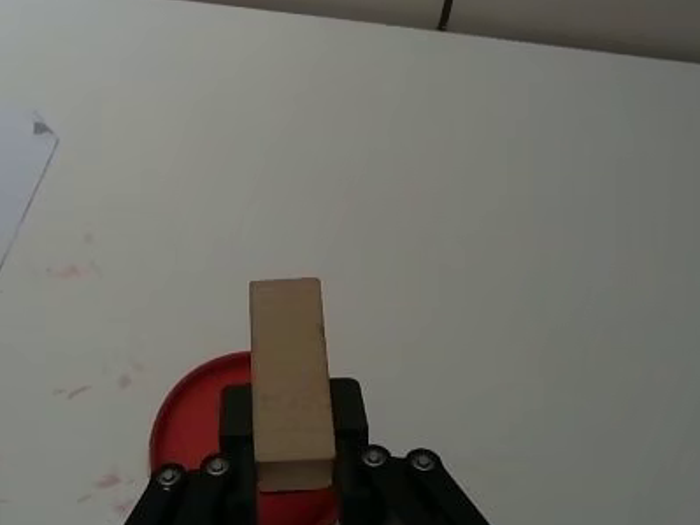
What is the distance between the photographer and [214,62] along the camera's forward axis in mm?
325

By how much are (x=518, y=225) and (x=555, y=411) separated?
0.080 meters

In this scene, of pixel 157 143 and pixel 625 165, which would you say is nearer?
pixel 157 143

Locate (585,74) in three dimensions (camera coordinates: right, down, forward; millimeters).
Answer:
(115, -93, 350)

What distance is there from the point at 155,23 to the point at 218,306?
0.546 feet

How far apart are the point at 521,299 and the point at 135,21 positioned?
22.8 cm

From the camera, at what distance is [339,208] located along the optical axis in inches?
11.30

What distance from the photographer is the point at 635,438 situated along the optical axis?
24.8cm

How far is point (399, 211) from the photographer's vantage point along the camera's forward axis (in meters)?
0.290

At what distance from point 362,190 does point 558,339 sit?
9.6cm

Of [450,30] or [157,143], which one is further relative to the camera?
[450,30]

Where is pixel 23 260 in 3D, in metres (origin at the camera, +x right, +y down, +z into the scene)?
(-0.125, 0.000, 0.253)

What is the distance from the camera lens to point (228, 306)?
25.5cm

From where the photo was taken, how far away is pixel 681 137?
0.334 m

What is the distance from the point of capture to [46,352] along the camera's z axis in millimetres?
234

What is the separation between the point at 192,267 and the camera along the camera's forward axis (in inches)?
10.33

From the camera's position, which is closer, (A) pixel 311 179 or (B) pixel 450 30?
(A) pixel 311 179

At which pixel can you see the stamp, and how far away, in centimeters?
[292,374], 16.2 centimeters
